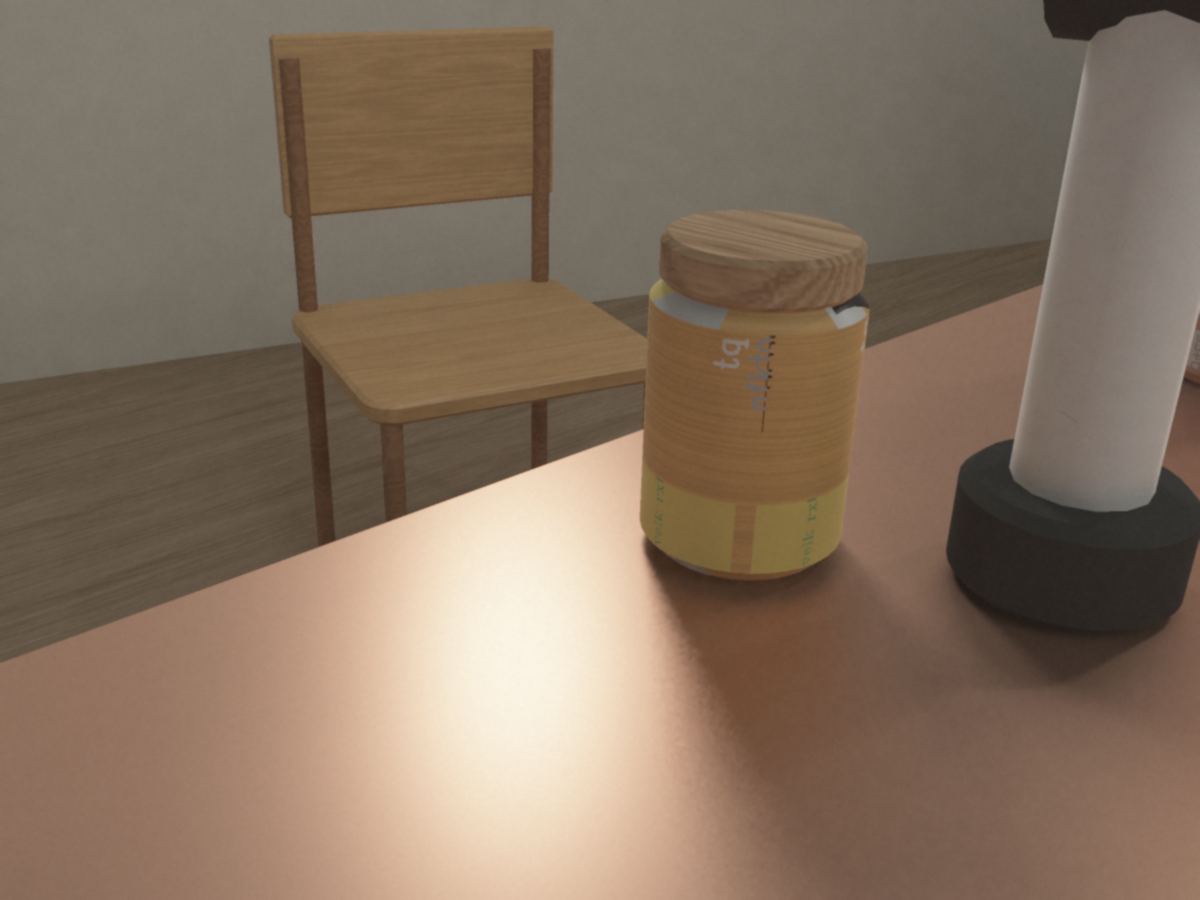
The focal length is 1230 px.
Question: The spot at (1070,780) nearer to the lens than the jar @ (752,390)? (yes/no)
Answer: yes

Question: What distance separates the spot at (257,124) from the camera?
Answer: around 2768 mm

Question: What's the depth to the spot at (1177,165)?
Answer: around 313 mm

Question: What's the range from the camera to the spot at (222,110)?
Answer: around 2722 mm

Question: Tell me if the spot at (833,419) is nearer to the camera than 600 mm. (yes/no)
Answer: yes

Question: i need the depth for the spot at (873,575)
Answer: around 388 mm

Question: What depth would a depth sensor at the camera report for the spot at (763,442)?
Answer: around 357 mm

